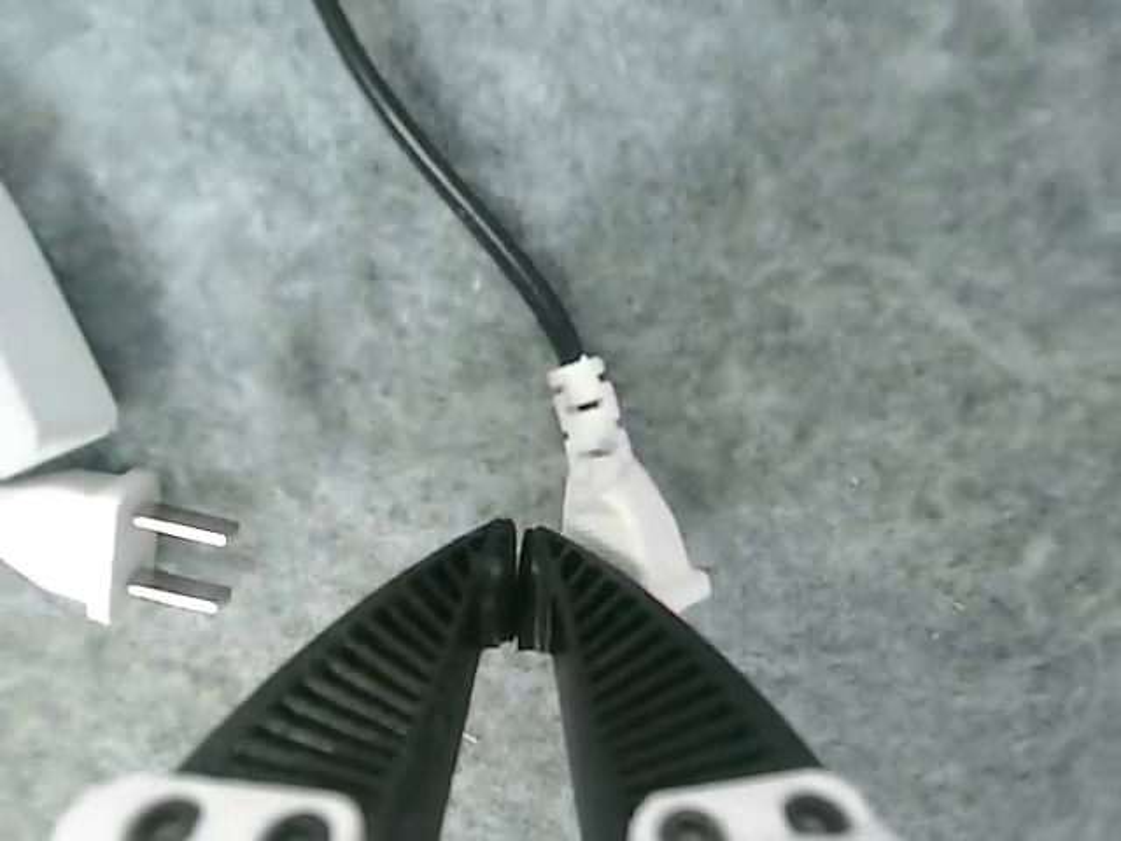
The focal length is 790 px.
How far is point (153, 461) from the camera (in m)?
0.129
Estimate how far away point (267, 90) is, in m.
0.112
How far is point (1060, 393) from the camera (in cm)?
12.2
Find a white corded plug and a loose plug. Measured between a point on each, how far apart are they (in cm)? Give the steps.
White corded plug: at (617, 500), depth ≈ 11.5 cm
Loose plug: at (81, 535), depth ≈ 12.0 cm
Offset in the image plane ≈ 8.1 cm
Depth offset = 12.0 - 11.5 = 0.5 cm
Straight-line distance = sqrt(offset in the image plane^2 + depth offset^2) = sqrt(8.1^2 + 0.5^2) = 8.1 cm
